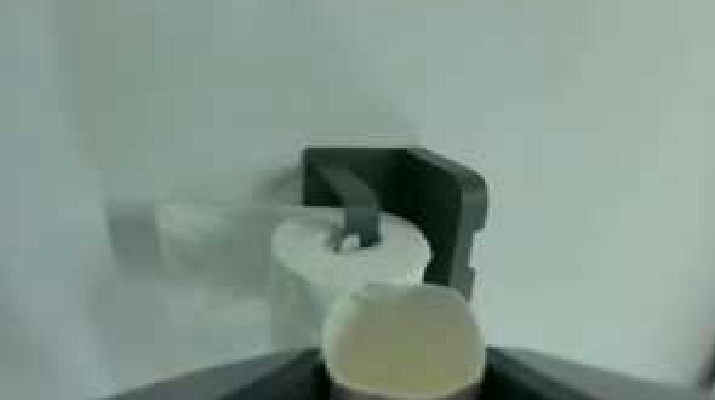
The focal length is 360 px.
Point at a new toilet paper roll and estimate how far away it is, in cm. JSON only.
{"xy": [316, 275], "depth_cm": 17.2}
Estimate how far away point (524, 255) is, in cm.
32.5
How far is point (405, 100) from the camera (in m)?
0.27
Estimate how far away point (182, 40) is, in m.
0.21
